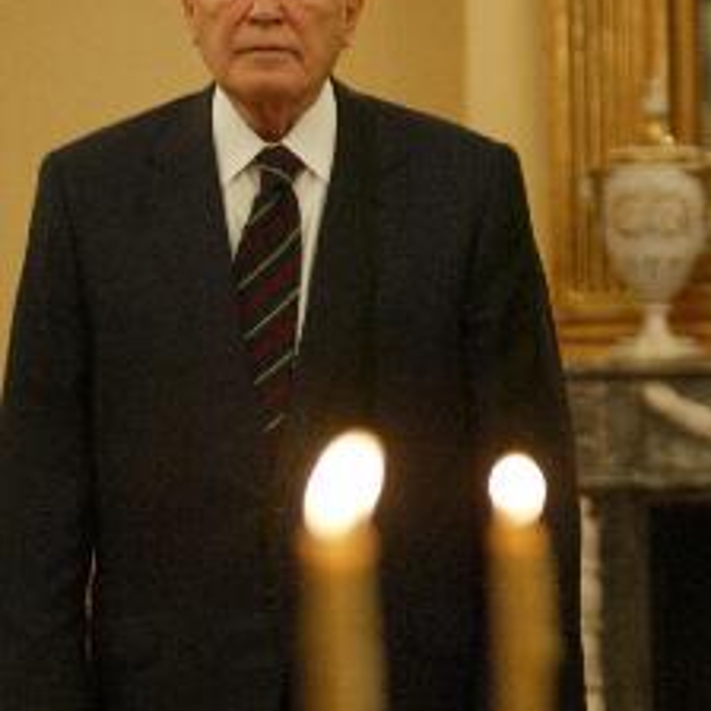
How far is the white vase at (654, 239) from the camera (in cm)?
902.3
